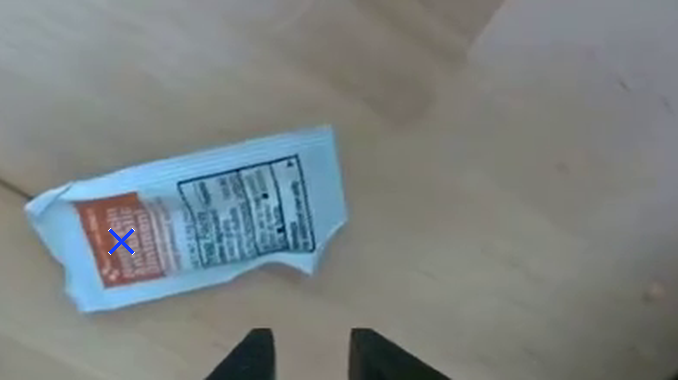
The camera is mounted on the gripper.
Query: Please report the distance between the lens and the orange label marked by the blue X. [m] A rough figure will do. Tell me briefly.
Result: 0.12 meters or so.
